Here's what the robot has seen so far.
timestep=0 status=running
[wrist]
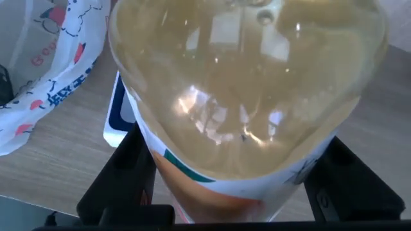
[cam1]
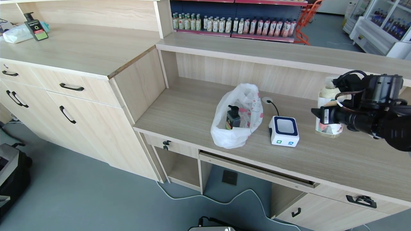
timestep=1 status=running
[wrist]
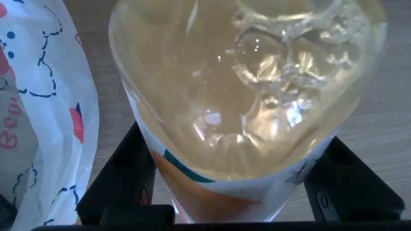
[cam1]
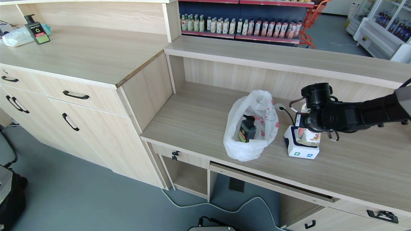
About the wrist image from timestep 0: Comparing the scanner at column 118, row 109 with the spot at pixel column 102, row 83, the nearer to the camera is the scanner at column 118, row 109.
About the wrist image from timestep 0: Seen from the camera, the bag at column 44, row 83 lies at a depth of 24 cm.
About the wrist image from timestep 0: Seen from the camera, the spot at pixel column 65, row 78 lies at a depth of 25 cm.
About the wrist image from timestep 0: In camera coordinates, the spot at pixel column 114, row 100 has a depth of 26 cm.
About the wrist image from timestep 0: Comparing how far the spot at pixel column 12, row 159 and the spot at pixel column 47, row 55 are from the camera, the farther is the spot at pixel column 47, row 55.
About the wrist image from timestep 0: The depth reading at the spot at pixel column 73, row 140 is 29 cm.
